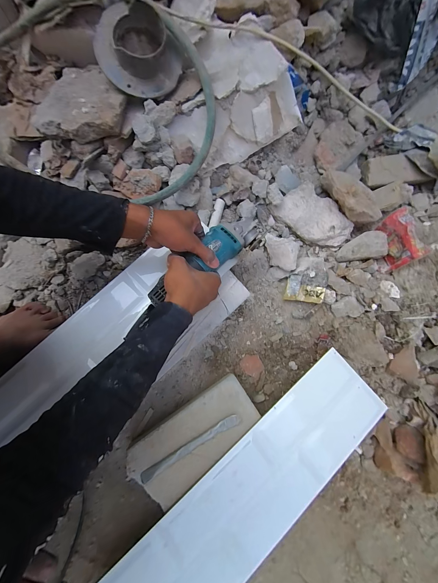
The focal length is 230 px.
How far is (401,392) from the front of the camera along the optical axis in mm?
468

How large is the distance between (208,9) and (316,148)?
0.356 m

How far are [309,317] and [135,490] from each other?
492 millimetres

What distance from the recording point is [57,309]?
1.667 feet

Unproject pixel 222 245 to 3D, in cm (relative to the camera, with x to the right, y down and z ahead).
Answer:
(0.6, -8.6, 42.0)

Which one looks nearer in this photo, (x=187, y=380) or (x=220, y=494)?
(x=220, y=494)

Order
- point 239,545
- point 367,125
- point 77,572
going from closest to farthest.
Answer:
point 239,545 → point 77,572 → point 367,125

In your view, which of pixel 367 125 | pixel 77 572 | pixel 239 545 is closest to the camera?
pixel 239 545

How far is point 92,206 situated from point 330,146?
0.547 metres

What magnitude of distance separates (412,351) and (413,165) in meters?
0.393

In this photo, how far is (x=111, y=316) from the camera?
0.456 metres

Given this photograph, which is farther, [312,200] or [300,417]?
[312,200]

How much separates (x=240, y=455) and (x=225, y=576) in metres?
0.154

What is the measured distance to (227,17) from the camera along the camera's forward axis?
18.05 inches

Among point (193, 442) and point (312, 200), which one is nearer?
point (193, 442)

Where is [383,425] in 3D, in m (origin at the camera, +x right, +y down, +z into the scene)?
(0.325, 0.264, 0.474)

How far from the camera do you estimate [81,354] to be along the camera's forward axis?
0.439 m

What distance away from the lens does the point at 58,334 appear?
439mm

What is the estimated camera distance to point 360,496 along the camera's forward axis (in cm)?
46.8

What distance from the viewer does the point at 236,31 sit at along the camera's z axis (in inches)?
17.46

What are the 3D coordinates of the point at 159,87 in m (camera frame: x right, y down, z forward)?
(-0.125, -0.429, 0.469)

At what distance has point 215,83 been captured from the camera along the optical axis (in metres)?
0.470

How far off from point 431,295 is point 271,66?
0.524 m
